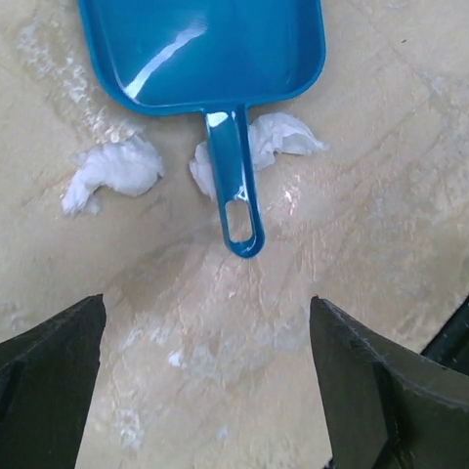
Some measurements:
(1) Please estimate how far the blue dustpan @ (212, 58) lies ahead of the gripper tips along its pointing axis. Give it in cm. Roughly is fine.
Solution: 13 cm in the pointing direction.
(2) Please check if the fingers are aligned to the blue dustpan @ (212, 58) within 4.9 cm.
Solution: Yes
